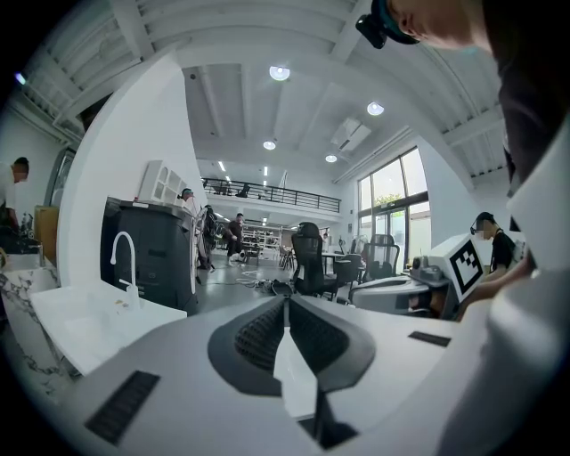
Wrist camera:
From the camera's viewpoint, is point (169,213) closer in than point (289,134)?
Yes
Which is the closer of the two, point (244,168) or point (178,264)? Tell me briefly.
For point (244,168) versus point (178,264), closer to the camera is point (178,264).
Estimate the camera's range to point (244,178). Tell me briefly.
The camera sees point (244,178) at a depth of 6.38 m.
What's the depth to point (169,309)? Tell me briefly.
Point (169,309) sits 0.45 m from the camera.
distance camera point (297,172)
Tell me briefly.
Point (297,172) appears at a camera distance of 6.44 m.
